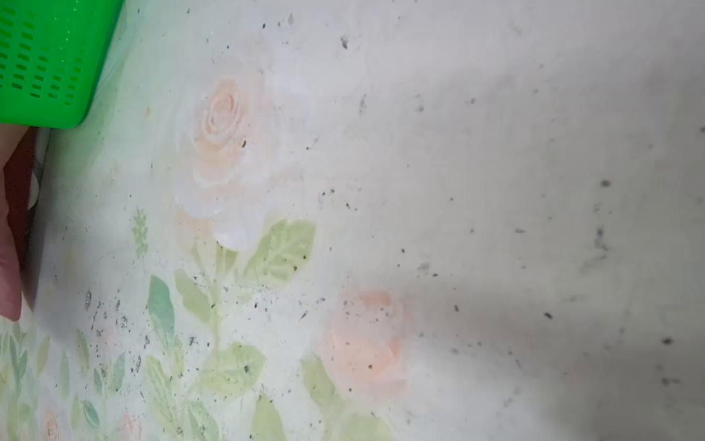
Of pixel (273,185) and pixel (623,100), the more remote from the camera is pixel (273,185).
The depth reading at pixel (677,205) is 10.6cm.
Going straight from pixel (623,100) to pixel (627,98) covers 0.1cm.
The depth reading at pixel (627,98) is 11.6cm.
